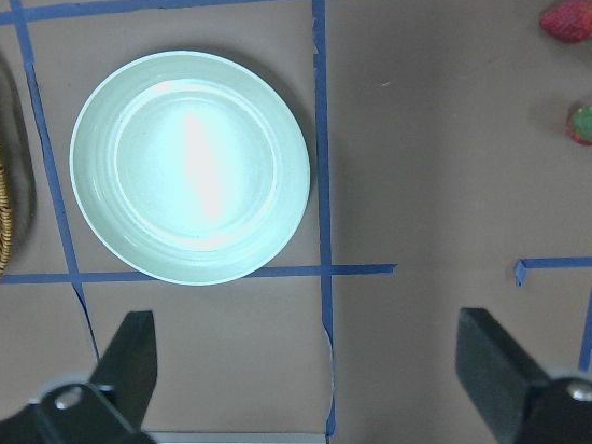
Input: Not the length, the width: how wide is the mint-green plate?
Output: 19.6cm
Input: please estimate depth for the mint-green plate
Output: 42.4cm
